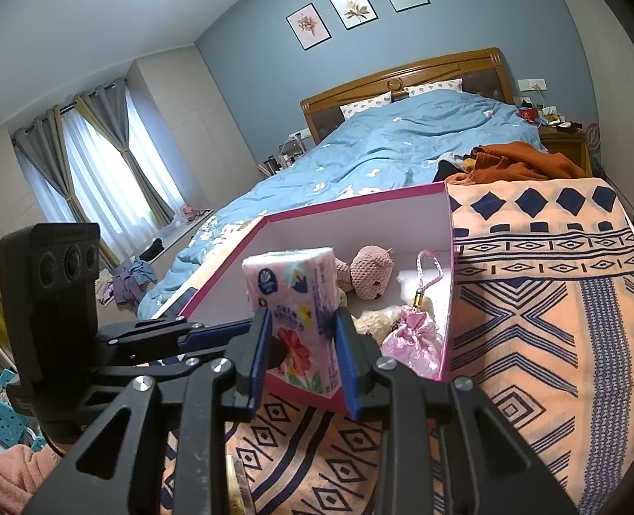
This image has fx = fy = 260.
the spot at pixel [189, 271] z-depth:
105.9 centimetres
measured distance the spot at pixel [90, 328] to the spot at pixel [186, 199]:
282.5 centimetres
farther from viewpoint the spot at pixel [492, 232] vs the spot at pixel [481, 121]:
the spot at pixel [481, 121]
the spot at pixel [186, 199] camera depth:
255.6 centimetres
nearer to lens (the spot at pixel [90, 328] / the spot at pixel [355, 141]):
the spot at pixel [90, 328]
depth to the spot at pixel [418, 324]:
20.0 centimetres
